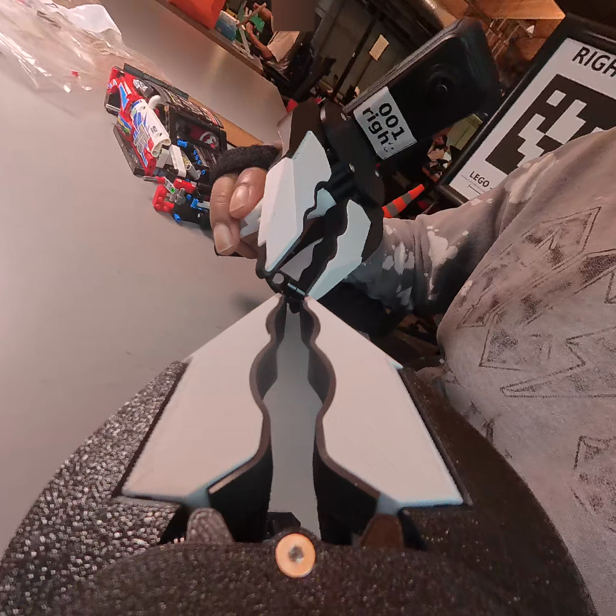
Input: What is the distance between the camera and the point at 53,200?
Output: about 0.272 m
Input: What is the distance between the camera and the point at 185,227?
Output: about 0.352 m
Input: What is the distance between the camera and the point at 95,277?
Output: about 0.236 m
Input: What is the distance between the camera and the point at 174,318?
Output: about 0.250 m
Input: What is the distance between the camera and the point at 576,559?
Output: about 0.170 m
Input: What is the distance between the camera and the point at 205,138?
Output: about 0.427 m
